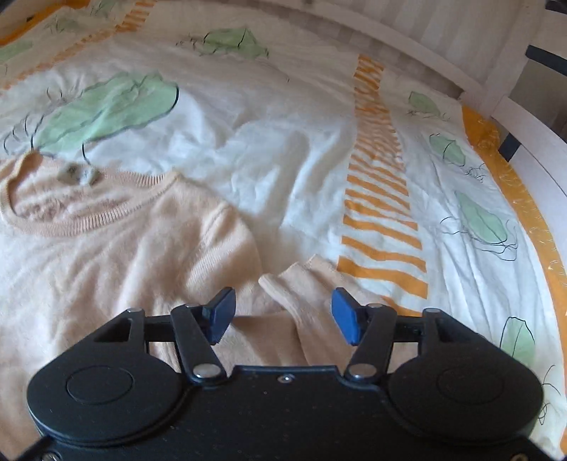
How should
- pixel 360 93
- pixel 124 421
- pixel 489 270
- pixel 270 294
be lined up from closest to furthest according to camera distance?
pixel 124 421 → pixel 270 294 → pixel 489 270 → pixel 360 93

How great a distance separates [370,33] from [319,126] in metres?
0.652

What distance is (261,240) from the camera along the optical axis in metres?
0.212

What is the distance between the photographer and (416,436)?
3.5 cm

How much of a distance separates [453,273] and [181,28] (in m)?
0.943

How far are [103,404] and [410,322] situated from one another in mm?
93

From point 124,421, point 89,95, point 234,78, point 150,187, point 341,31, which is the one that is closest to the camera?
point 124,421

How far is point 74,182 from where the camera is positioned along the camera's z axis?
18.2 cm

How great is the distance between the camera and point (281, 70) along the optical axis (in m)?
0.541

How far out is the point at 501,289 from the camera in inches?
10.16

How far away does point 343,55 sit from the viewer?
27.03 inches

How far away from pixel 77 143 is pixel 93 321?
232 millimetres

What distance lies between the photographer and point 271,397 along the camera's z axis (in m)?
0.049

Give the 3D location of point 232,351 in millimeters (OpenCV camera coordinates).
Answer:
(-30, 66, 134)

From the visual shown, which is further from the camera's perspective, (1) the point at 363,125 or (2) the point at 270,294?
(1) the point at 363,125

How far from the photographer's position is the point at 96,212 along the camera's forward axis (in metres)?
0.167

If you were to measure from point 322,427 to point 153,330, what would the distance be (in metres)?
0.066

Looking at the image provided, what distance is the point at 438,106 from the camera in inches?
27.58

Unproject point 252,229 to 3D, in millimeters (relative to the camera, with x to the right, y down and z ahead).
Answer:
(-27, -2, 216)

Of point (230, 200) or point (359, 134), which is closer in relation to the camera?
point (230, 200)

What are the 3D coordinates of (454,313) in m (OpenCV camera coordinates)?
(0.164, 0.080, 0.213)

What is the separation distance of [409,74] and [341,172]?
0.763 metres

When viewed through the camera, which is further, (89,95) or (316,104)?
(316,104)
